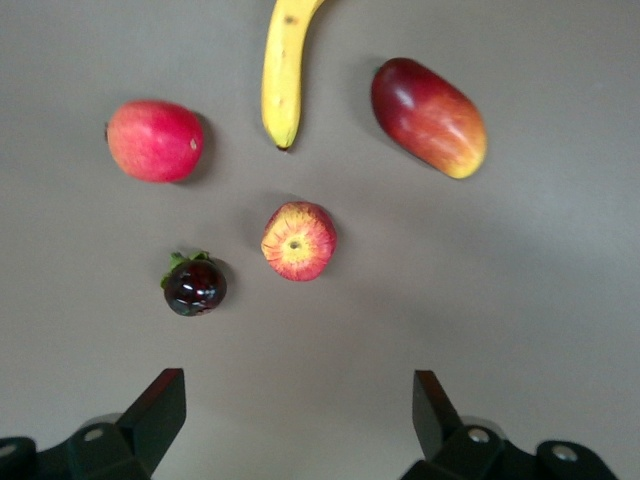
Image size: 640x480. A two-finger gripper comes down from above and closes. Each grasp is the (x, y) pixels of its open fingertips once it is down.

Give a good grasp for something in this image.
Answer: [[165, 252], [226, 310]]

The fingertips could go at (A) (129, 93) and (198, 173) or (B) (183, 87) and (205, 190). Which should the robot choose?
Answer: A

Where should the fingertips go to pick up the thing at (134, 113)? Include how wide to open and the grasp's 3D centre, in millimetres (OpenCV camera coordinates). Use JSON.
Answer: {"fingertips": [[149, 89], [164, 191]], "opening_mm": 90, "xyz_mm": [-150, -92, 348]}

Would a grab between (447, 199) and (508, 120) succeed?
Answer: No

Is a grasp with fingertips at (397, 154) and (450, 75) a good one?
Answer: Yes

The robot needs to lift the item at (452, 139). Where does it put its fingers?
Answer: [[400, 160], [457, 74]]

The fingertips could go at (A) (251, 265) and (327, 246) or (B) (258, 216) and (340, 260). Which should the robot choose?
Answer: B

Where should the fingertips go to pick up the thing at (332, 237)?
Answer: [[259, 219], [340, 257]]

